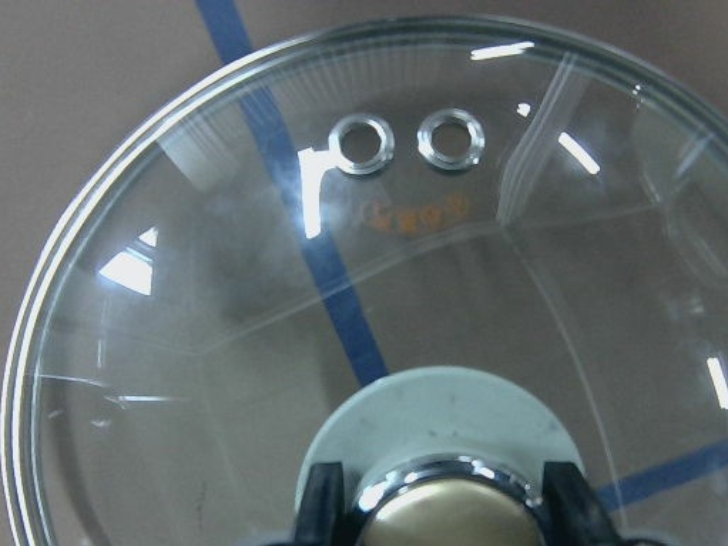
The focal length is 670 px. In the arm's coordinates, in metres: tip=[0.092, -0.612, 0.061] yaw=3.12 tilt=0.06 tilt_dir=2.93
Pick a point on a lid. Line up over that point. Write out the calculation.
Lid: at (375, 200)
Spot straight below the gripper: (445, 501)
Error right in the picture ≈ -0.015 m
Error up in the picture ≈ 0.070 m
Picture right, in the arm's axes = (cos(yaw), sin(yaw)) = (cos(3.12), sin(3.12)) = (-1.000, 0.022)
Picture up, in the arm's axes = (-sin(yaw), cos(yaw)) = (-0.022, -1.000)
Move = error right × picture right + error up × picture up = -0.015 × (-1.000, 0.022) + 0.070 × (-0.022, -1.000) = (0.013, -0.070) m
New position = tip + move = (0.092, -0.612) + (0.013, -0.070) = (0.105, -0.682) m
Distance to move = √(0.013² + (-0.070)²) = 0.071 m
Already lined up (within 0.02 m)? 0.071 ≥ 0.02, so no
